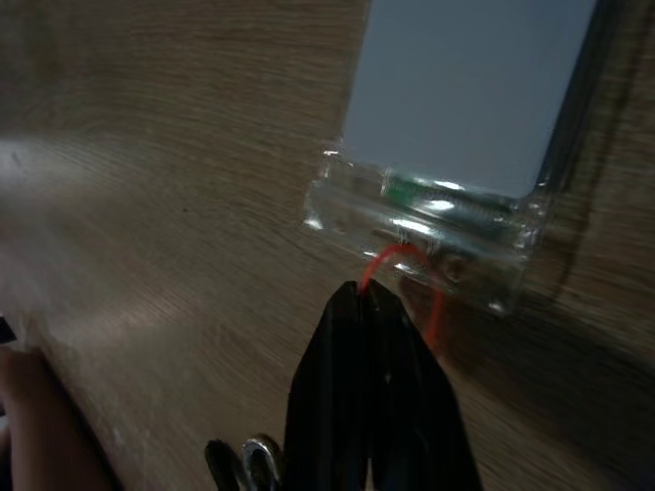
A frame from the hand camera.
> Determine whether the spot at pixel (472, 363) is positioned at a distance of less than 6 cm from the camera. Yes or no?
no
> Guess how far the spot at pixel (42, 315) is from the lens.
42.7 cm
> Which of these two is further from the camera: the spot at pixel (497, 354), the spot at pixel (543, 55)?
the spot at pixel (497, 354)
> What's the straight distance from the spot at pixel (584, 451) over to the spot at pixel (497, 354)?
2.7 cm
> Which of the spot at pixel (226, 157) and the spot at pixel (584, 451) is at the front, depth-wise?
the spot at pixel (584, 451)
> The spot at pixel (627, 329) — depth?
8.1 cm
